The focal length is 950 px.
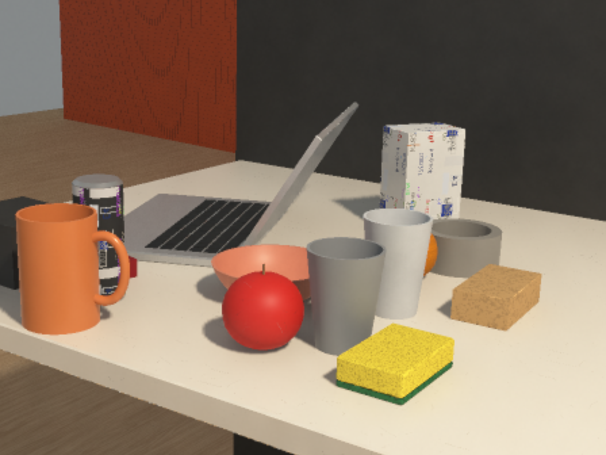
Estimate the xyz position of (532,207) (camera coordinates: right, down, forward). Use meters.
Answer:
(0.363, -0.031, 1.498)

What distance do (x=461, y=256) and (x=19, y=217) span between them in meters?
0.517

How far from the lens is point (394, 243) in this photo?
0.977 m

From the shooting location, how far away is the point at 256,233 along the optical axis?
1.140m

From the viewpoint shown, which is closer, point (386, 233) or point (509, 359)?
point (509, 359)

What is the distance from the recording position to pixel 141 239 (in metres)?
1.233

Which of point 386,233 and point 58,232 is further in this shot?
point 386,233

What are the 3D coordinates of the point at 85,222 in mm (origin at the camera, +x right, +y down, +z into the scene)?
(-212, -5, 931)

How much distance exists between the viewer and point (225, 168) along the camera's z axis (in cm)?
172.9

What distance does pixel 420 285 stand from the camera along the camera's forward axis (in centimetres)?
101.0

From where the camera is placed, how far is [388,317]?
100.9 cm

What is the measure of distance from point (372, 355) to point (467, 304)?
0.652 ft

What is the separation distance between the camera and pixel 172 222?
1314mm

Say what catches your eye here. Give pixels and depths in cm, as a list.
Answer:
- laptop [217,218]: 133.8 cm
- cup [344,290]: 88.4 cm
- box [495,297]: 98.2 cm

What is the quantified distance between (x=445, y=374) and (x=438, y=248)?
30.2 centimetres

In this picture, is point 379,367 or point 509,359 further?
point 509,359

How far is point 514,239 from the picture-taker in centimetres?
132.8

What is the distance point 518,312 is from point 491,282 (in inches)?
1.73
